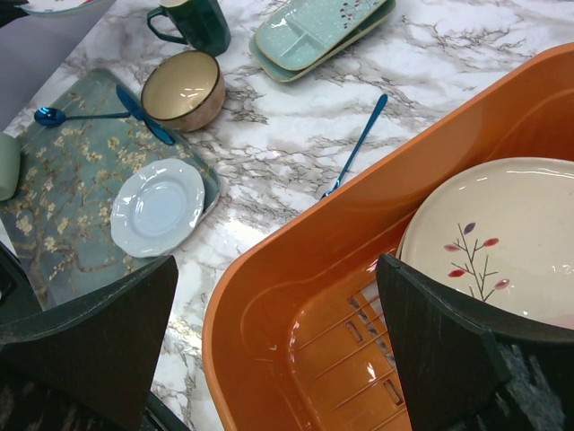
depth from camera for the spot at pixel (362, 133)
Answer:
Roughly 465 mm.
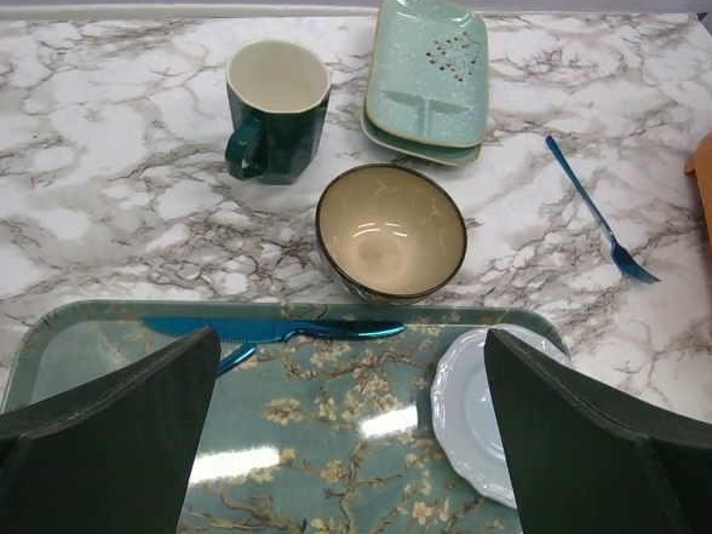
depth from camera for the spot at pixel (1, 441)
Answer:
Roughly 66 mm.
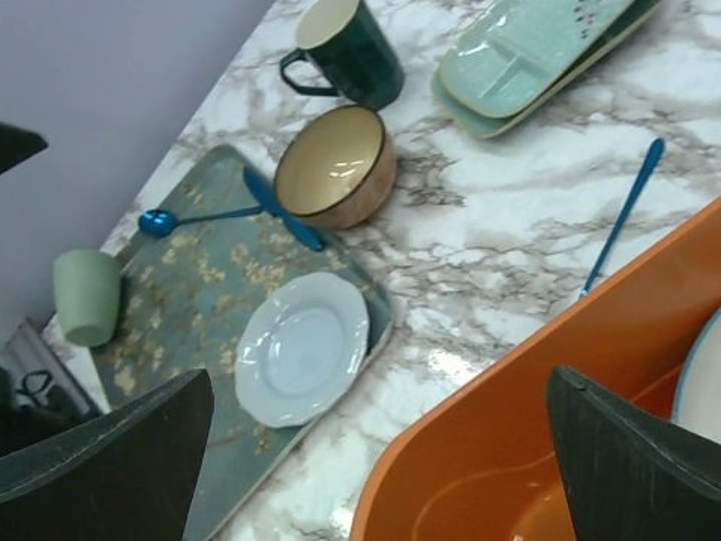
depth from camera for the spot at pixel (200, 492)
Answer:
Roughly 546 mm.
